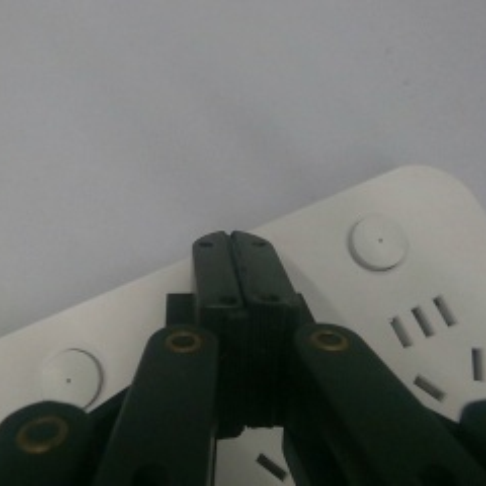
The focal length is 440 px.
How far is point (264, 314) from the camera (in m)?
0.073
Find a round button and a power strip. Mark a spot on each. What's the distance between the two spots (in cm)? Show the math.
Round button: pixel (377, 237), depth ≈ 11.2 cm
Power strip: pixel (406, 272), depth ≈ 11.0 cm
Offset across the image ≈ 1.1 cm
Depth offset = 11.2 - 11.0 = 0.2 cm
Total distance = sqrt(offset across the image^2 + depth offset^2) = sqrt(1.1^2 + 0.2^2) = 1.1 cm
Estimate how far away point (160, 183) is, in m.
0.152
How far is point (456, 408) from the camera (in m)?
0.102
